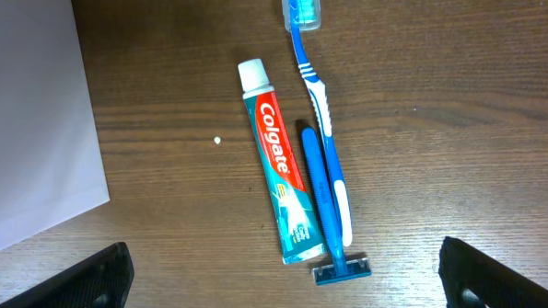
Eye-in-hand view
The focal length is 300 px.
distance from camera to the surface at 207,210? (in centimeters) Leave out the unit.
23
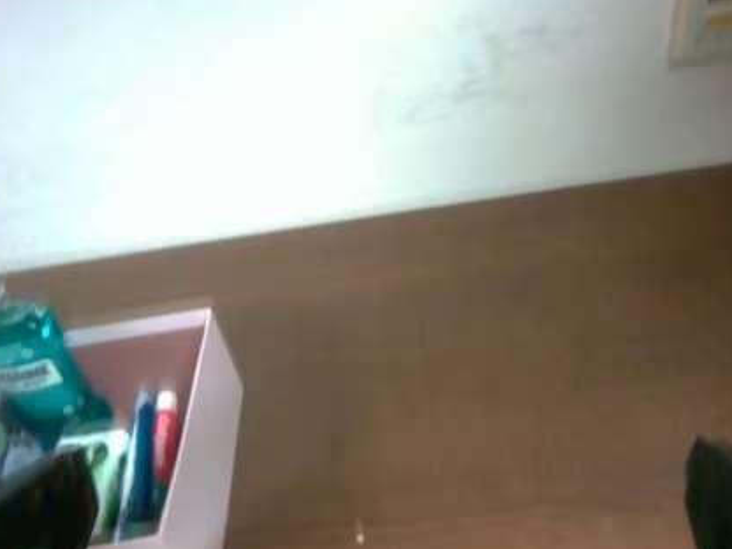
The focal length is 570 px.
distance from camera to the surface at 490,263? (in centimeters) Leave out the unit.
59
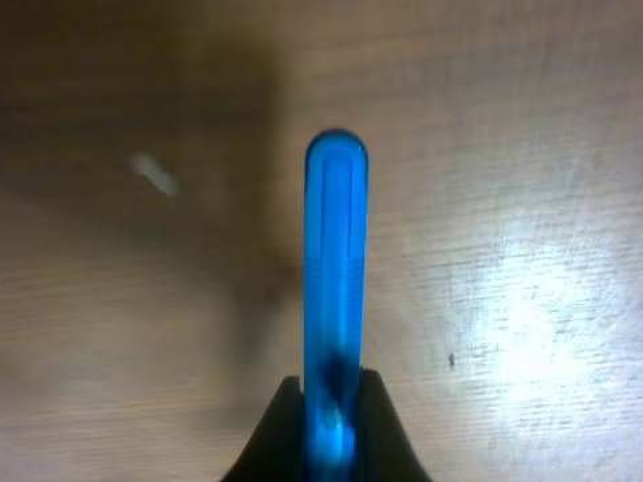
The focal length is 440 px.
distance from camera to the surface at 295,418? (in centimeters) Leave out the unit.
7
